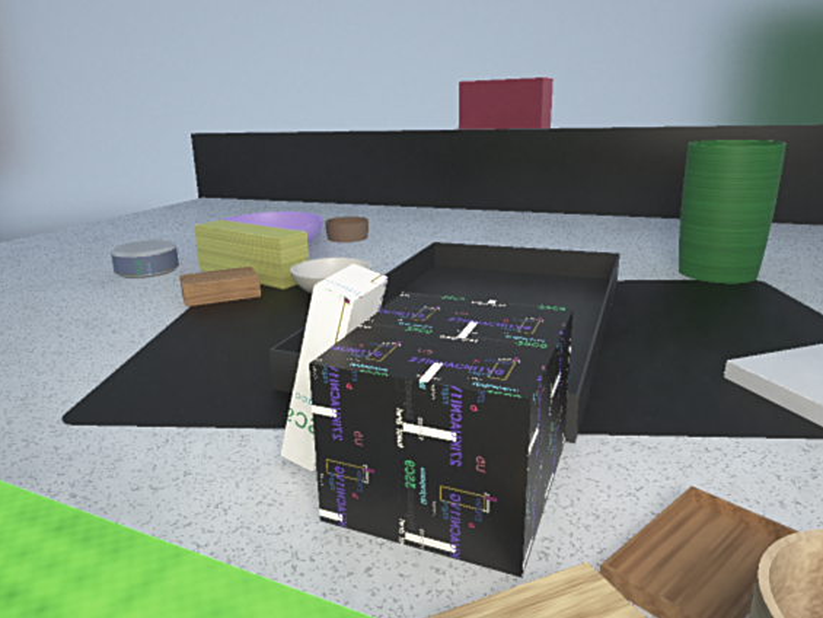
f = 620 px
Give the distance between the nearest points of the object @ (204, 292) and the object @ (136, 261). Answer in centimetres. 11.0cm.
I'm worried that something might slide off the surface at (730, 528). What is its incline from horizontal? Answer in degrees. 1 degree.
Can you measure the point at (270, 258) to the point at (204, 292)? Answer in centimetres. 9.1cm.
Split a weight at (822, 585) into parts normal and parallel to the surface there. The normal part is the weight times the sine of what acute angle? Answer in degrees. 0 degrees.
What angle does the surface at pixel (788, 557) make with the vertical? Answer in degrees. 0 degrees.
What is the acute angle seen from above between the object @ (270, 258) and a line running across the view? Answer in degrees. 36 degrees.
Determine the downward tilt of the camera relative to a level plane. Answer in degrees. 19 degrees.
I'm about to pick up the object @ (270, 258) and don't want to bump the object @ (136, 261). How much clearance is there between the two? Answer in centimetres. 3.5cm.
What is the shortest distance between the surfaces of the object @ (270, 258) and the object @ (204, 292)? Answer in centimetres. 0.8cm.
